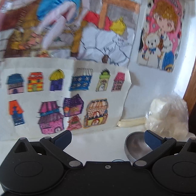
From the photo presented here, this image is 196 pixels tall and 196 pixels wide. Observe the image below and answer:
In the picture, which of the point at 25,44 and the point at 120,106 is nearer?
the point at 25,44

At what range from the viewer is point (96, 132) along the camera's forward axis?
1.192ft

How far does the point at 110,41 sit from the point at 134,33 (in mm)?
83

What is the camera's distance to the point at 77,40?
0.762ft

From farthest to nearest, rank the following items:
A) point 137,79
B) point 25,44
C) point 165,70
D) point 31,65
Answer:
point 165,70
point 137,79
point 31,65
point 25,44

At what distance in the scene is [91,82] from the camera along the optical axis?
0.298 m

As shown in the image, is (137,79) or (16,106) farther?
(137,79)

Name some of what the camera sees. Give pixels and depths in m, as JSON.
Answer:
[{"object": "small steel bowl", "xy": [134, 147], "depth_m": 0.287}]

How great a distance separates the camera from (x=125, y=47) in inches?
11.30

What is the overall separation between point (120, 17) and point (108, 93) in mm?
225

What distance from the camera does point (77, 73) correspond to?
0.881 feet

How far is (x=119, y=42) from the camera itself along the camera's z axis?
0.274 meters

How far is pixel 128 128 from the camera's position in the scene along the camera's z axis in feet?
1.327

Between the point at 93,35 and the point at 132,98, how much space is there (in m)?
0.255

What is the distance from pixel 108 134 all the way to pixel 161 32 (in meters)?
0.412

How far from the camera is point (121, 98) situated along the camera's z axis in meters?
0.369

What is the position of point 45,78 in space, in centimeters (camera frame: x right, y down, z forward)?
(-12.3, -4.7, 24.0)

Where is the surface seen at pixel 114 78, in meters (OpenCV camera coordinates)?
(0.047, -0.057, 0.320)
